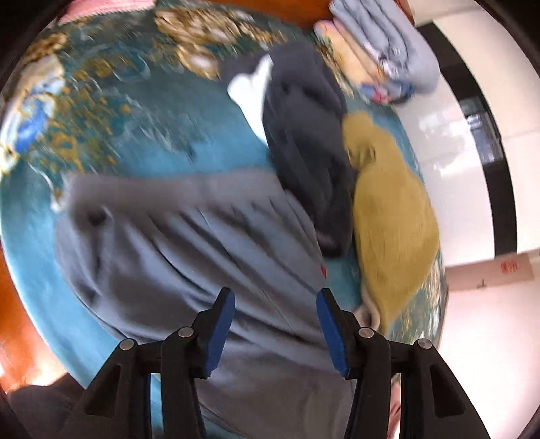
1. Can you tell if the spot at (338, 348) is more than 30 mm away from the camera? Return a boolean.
True
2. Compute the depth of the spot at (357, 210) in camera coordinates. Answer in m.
About 0.303 m
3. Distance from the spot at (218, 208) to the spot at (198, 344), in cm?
About 15.0 cm
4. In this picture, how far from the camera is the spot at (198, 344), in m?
About 0.069 m
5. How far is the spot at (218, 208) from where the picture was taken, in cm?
About 20.0 cm
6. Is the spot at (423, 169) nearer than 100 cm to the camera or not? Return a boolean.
False
